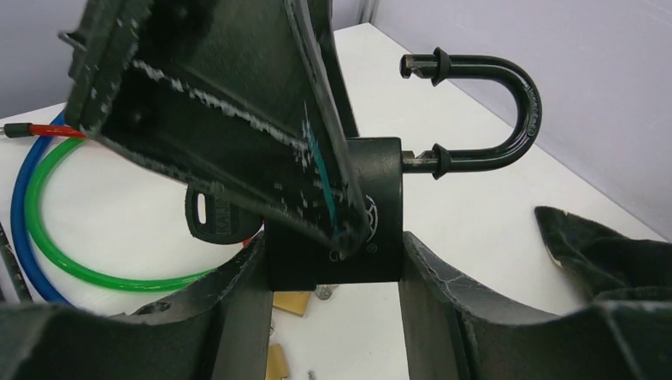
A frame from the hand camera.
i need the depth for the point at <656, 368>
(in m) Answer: about 0.031 m
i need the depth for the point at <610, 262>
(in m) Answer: about 0.433 m
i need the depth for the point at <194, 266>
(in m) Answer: about 0.395 m
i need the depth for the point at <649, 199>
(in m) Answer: about 0.564 m
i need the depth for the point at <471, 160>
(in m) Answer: about 0.132 m
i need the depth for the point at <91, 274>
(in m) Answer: about 0.363 m
